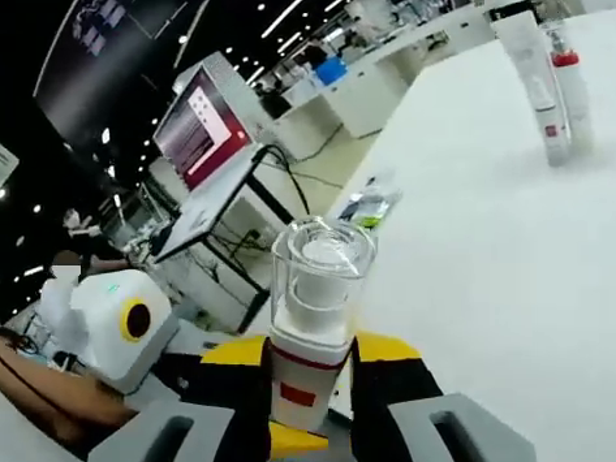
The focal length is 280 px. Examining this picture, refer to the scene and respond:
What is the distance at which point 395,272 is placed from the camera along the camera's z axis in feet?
1.080

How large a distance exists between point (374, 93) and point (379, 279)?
103.98 inches

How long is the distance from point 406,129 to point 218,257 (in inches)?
51.27

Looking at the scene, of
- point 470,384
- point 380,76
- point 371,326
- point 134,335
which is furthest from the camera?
point 380,76

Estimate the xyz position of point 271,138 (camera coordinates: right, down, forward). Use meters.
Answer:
(-0.589, -1.482, 4.227)

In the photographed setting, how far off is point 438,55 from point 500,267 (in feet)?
15.781

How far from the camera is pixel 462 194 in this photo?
13.20 inches

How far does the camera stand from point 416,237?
13.63 inches

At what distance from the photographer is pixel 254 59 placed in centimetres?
474.4

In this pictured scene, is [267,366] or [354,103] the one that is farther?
[354,103]

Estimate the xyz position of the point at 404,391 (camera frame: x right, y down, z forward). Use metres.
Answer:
(0.027, 0.046, 0.066)

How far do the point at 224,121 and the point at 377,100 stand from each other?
7.938ft

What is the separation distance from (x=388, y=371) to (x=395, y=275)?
262 mm

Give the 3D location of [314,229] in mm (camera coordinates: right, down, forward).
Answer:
(2, 0, 89)

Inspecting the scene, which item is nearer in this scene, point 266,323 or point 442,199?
point 442,199

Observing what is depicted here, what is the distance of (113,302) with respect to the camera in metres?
0.124

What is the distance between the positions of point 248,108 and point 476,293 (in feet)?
15.455

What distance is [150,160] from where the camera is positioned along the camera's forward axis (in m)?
4.905

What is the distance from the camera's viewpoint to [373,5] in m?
4.075

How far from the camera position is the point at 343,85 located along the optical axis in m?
2.568

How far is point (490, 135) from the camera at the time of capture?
0.371 metres

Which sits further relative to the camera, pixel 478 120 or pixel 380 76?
pixel 380 76

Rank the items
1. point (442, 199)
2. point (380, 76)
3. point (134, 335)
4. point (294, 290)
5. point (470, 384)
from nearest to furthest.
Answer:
point (294, 290)
point (134, 335)
point (470, 384)
point (442, 199)
point (380, 76)
